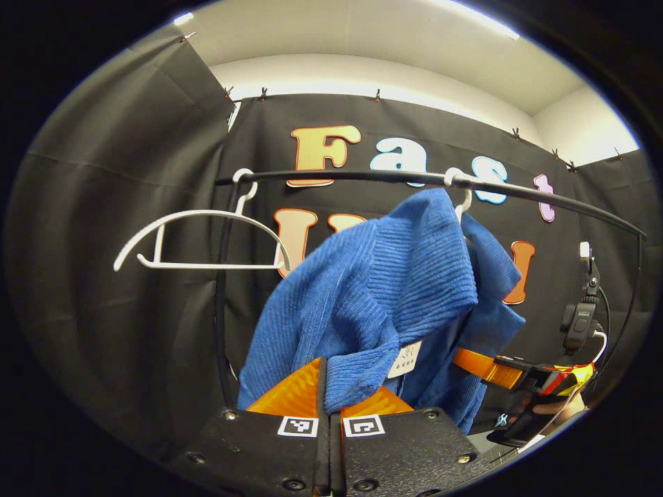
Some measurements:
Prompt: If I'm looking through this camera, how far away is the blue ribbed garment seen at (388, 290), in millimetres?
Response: 167 mm

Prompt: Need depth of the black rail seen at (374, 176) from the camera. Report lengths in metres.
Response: 0.283 m

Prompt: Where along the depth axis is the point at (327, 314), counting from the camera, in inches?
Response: 6.3 in

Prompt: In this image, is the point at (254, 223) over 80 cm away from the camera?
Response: no

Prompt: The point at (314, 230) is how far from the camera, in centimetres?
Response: 78.3 cm

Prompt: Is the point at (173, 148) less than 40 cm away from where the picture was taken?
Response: no

